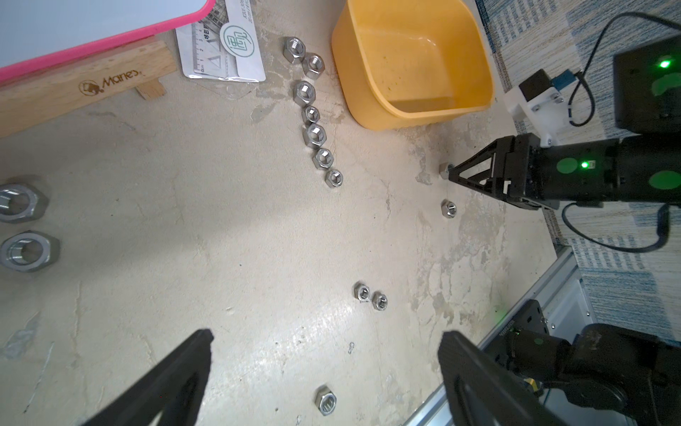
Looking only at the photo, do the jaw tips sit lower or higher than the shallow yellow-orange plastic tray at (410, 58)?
lower
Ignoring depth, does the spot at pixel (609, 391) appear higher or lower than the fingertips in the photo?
lower
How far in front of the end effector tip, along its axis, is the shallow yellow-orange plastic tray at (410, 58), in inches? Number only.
14.3
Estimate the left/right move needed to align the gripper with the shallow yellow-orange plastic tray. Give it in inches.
right by 4.8
